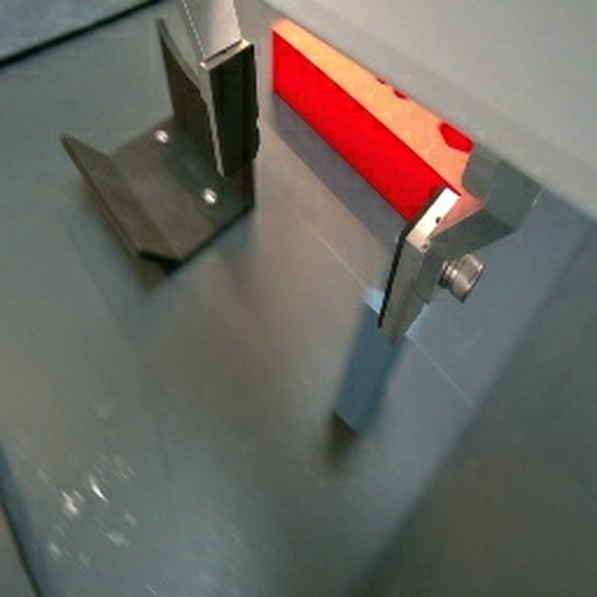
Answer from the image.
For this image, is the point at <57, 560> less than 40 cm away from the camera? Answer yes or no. yes
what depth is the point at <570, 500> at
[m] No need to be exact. The camera is 0.17 m from the point at <570, 500>.
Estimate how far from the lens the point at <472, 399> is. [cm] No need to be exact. About 25 cm from the camera.
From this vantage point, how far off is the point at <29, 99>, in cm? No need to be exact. I'd say 37 cm.
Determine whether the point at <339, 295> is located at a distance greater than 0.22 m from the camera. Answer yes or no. yes
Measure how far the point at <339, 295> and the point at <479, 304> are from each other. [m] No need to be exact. Close to 0.11 m.
